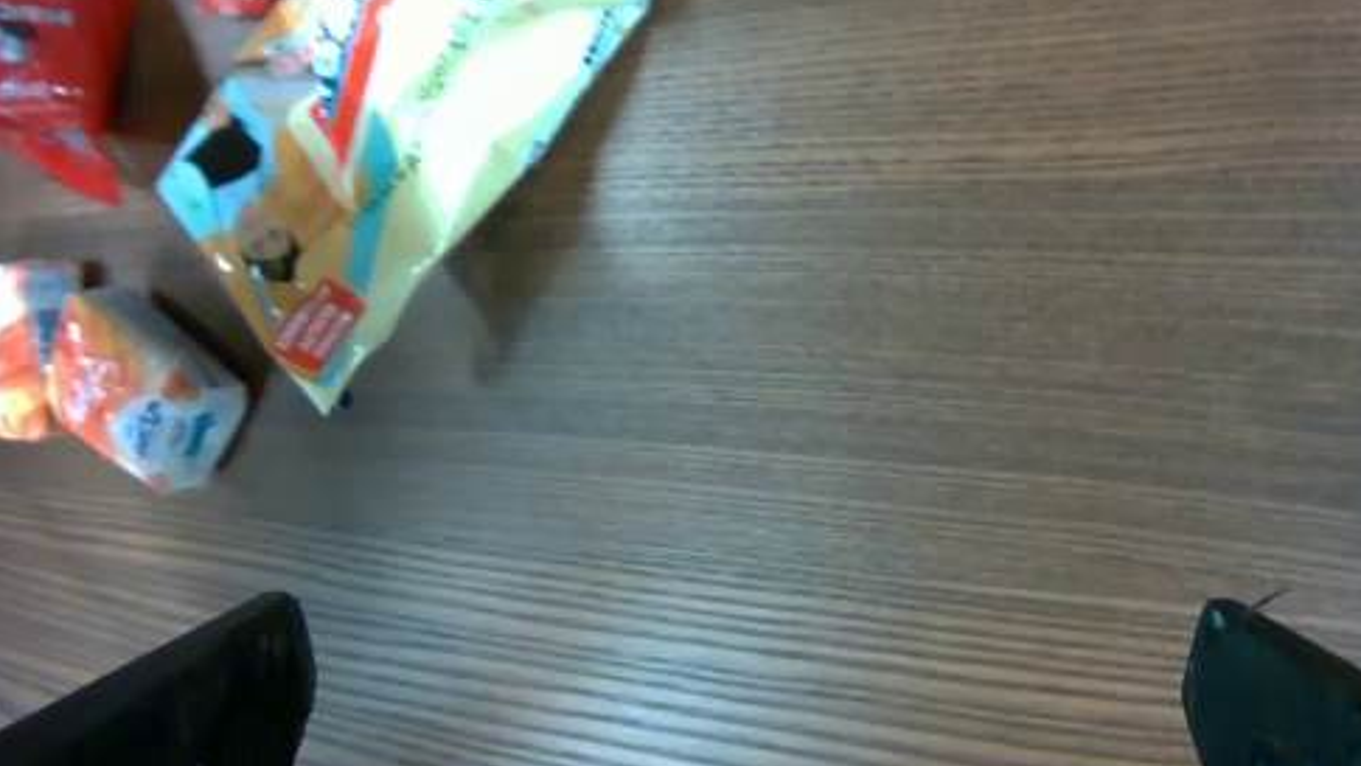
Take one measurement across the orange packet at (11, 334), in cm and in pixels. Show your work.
Actual span ≈ 7.1 cm
Edge pixels: (11, 265), (11, 439)
Span in the image = 439 − 265 = 174 px
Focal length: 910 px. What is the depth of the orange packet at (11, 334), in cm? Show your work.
Distance from the camera = focal length × actual span / span in the image = 910 × 7.1 / 174 = 37.1 cm
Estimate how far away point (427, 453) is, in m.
0.332
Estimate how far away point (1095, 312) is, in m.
0.248
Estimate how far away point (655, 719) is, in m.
0.313
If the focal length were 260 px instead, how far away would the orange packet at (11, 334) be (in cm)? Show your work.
Distance from the camera = focal length × actual span / span in the image = 260 × 7.1 / 174 = 10.6 cm
